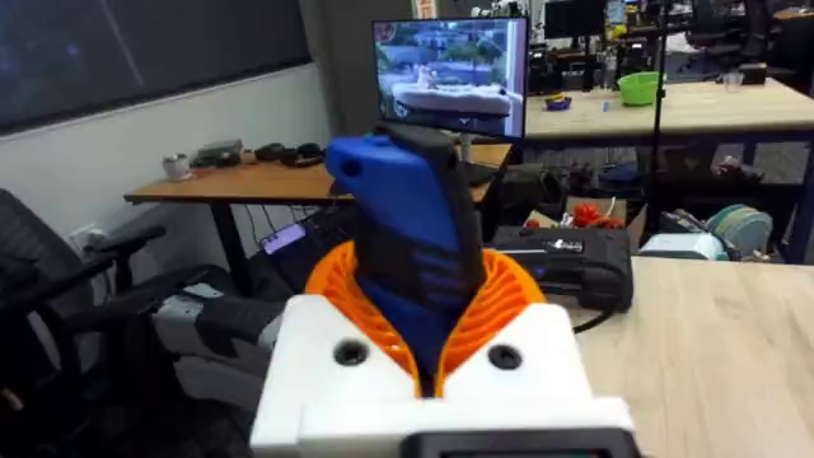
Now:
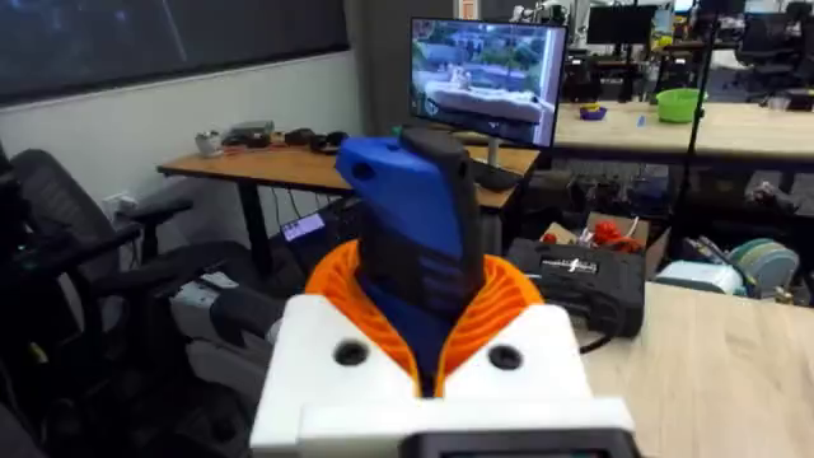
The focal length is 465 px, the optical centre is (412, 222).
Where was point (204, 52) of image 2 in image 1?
[163, 75]
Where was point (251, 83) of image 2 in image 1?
[214, 102]
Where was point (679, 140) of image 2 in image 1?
[645, 122]
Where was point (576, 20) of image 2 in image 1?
[533, 17]
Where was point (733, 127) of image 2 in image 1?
[693, 105]
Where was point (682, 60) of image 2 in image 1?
[638, 45]
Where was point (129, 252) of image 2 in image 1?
[101, 286]
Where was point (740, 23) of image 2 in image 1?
[688, 8]
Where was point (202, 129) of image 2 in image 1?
[168, 153]
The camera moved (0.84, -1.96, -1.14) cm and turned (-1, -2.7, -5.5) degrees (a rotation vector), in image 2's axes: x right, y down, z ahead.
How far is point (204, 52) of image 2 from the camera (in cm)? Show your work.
Same point in image 1: (163, 75)
Lens distortion: small
With the camera's turn undone = (163, 75) rotated by (1, 2.7, 5.5) degrees = (204, 48)
Shift in y = 48 - 52 = -4 px, too small to triangulate
Depth by eye ≈ 240.7 cm
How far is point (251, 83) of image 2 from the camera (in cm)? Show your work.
Same point in image 1: (214, 102)
Lens distortion: small
With the camera's turn undone = (214, 102) rotated by (1, 2.7, 5.5) degrees = (251, 78)
Shift in y = 78 - 83 = -5 px, too small to triangulate
Depth by eye ≈ 267.4 cm
